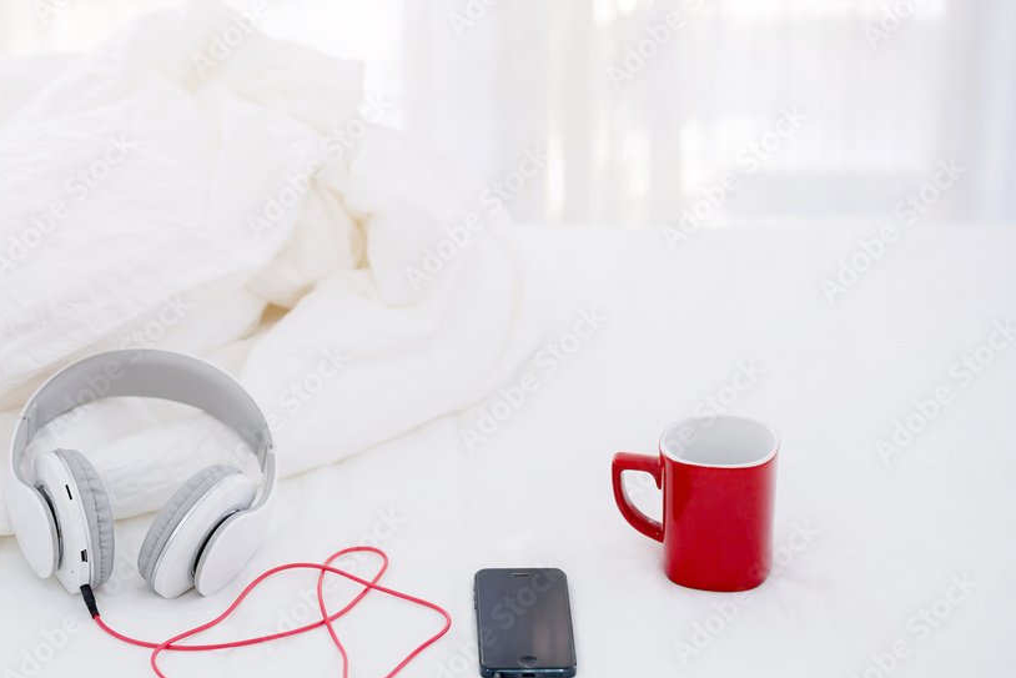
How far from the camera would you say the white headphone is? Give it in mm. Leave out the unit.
939
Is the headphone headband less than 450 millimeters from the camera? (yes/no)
No.
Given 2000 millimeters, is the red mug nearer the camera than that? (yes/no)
Yes.
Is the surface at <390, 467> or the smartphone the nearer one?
smartphone
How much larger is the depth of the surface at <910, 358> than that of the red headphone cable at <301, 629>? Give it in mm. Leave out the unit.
296
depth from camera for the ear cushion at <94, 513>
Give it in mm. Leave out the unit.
943
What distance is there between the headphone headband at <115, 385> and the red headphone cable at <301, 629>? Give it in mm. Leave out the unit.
238
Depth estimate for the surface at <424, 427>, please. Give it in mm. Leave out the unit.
1174
